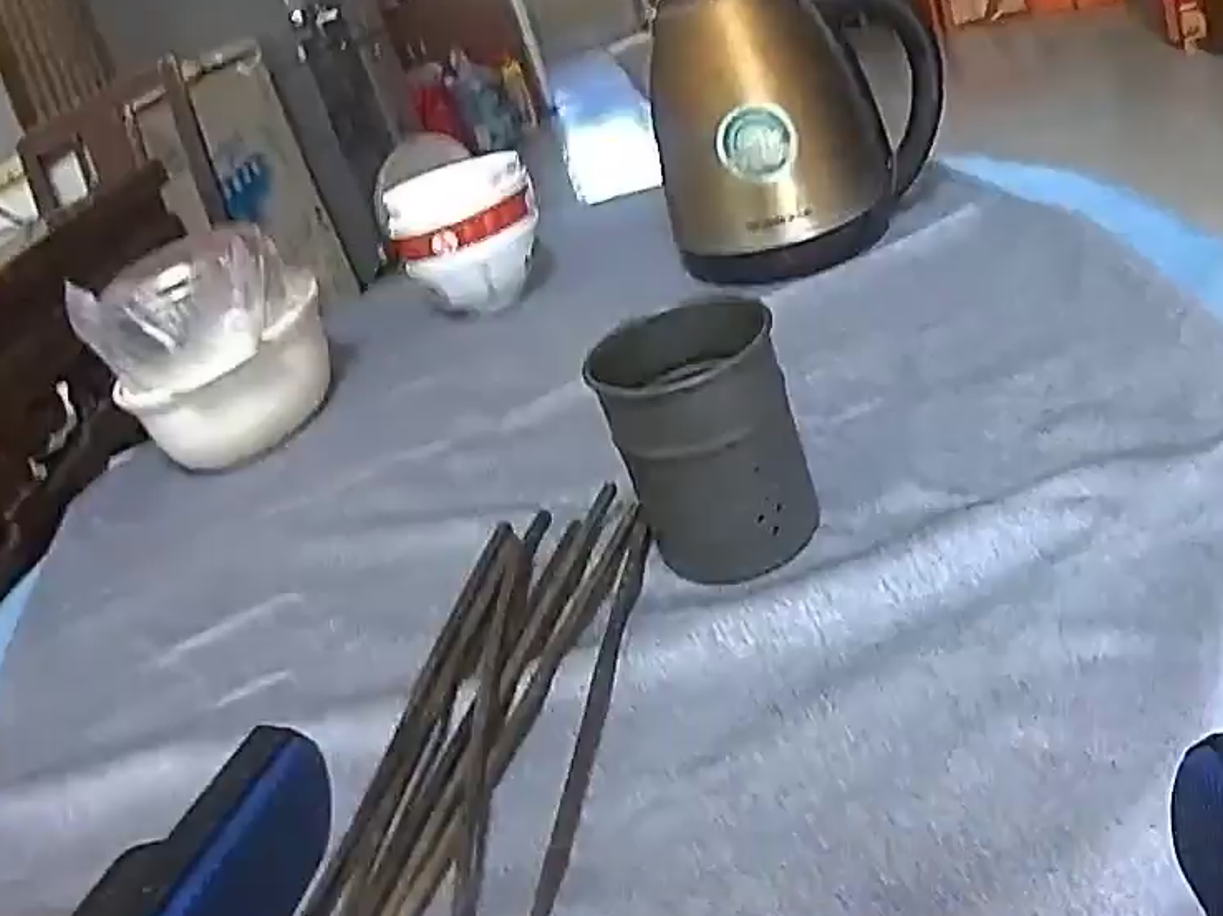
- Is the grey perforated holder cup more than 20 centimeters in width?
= No
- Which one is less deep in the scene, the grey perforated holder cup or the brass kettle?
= grey perforated holder cup
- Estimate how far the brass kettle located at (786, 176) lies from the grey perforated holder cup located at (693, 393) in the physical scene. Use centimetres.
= 30.5
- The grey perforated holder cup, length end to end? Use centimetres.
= 11.3
